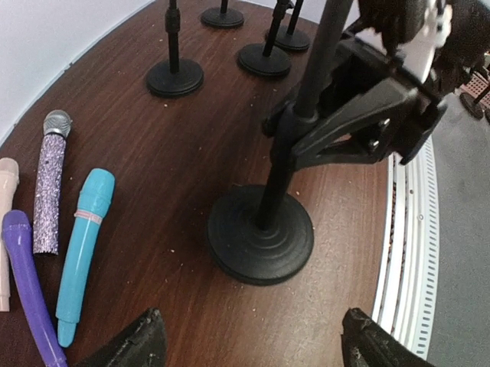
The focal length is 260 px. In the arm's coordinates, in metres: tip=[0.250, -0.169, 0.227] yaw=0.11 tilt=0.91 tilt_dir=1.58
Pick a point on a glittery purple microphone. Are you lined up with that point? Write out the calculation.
Glittery purple microphone: pixel (57, 121)
Where the gripper would land if it went straight down: (230, 317)
Error right in the image ≈ -0.294 m
Error up in the image ≈ 0.244 m
Image right, in the arm's axes = (cos(yaw), sin(yaw)) = (cos(0.11), sin(0.11)) = (0.994, 0.110)
Image up, in the arm's axes = (-sin(yaw), cos(yaw)) = (-0.110, 0.994)
Move = error right * image right + error up * image up = -0.294 * (0.994, 0.110) + 0.244 * (-0.110, 0.994) = (-0.319, 0.210) m
New position = tip + move = (0.250, -0.169) + (-0.319, 0.210) = (-0.069, 0.041) m
Distance to move = sqrt((-0.319)^2 + 0.210^2) = 0.382 m
Lined up (within 0.02 m)? 0.382 >= 0.02, so no
